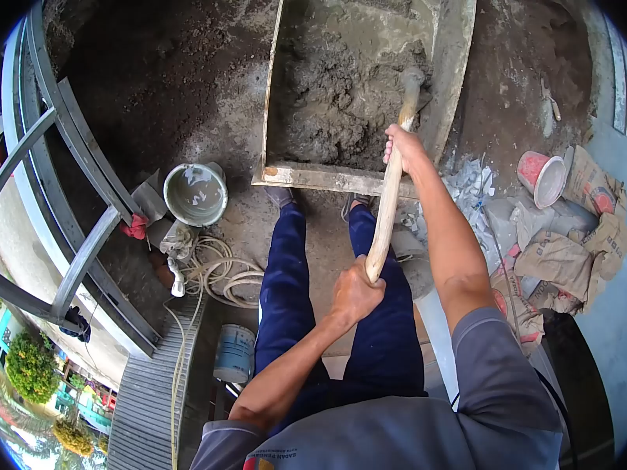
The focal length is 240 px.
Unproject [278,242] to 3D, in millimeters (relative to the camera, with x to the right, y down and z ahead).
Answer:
(-113, 22, 767)

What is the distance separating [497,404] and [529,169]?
1.121 meters

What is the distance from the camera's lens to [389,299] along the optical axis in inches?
21.63

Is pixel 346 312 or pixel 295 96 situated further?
pixel 295 96

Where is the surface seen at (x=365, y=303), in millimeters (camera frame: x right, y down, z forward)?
(88, 115, 387)

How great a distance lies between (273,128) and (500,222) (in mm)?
983

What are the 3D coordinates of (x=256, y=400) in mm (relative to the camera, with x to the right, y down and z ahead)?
(-91, 262, 310)

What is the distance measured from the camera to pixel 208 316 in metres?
1.200

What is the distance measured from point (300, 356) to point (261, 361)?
0.182 m

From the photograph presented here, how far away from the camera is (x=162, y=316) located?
3.536ft

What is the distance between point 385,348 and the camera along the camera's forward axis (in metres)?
0.473

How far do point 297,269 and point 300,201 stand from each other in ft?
1.170

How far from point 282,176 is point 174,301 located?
41.18 inches

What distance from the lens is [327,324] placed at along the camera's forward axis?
1.242ft

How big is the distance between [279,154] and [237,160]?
10.06 inches

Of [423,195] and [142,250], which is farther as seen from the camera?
[142,250]

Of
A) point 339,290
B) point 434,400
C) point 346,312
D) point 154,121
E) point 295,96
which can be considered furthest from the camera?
point 154,121

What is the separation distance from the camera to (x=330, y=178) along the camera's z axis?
610mm

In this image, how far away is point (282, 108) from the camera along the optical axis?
0.607 metres

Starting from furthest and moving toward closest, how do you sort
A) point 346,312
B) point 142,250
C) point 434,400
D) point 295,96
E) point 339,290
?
point 142,250
point 295,96
point 339,290
point 346,312
point 434,400

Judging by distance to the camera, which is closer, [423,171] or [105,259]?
[423,171]

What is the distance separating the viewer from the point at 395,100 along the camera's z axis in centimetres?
60.4

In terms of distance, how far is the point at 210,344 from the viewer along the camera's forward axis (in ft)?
3.721
